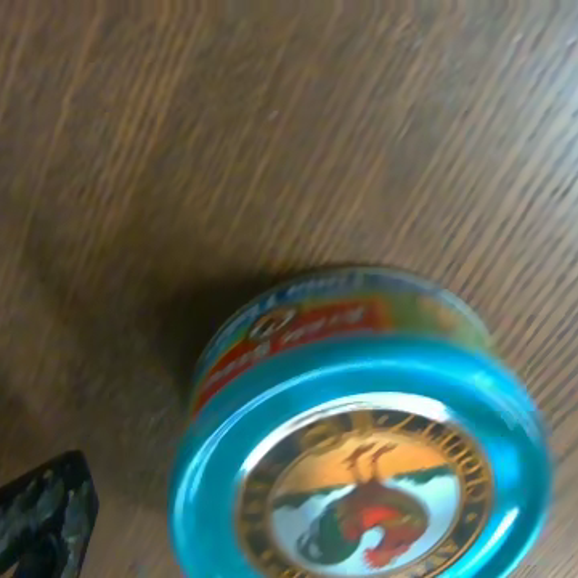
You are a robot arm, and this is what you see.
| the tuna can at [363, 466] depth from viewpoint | 9 cm |
